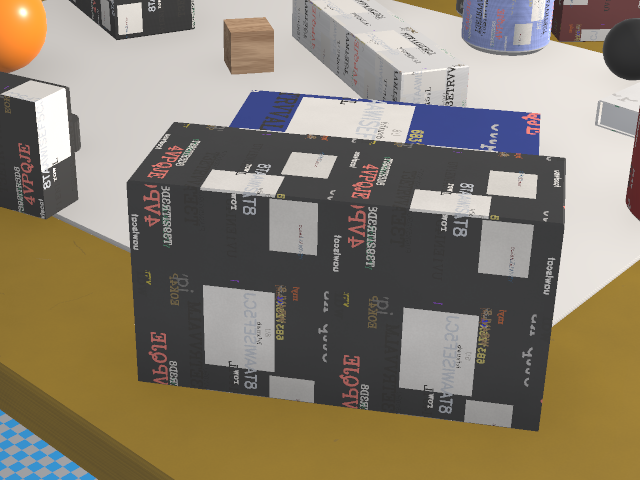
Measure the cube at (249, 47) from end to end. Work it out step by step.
Physical span ≈ 4.0 cm
Edge pixels: (248, 18), (250, 73)
Apparent span = sqrt((250 - 248)^2 + (73 - 18)^2) = 55 px
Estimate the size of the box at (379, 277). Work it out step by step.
Physical span ≈ 16.8 cm
Edge pixels: (131, 255), (555, 294)
Apparent span = sqrt((555 - 131)^2 + (294 - 255)^2) = 426 px
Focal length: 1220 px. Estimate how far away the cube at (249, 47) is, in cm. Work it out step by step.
Depth = focal length * physical span / apparent span = 1220 * 4.0 / 55 = 88.7 cm
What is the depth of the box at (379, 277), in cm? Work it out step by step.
Depth = focal length * physical span / apparent span = 1220 * 16.8 / 426 = 48.1 cm
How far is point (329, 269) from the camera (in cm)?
47.6
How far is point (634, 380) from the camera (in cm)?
52.7
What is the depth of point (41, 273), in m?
0.60
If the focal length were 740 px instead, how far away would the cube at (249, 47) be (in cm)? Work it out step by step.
Depth = focal length * physical span / apparent span = 740 * 4.0 / 55 = 53.8 cm
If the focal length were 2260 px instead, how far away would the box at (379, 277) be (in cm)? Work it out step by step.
Depth = focal length * physical span / apparent span = 2260 * 16.8 / 426 = 89.1 cm
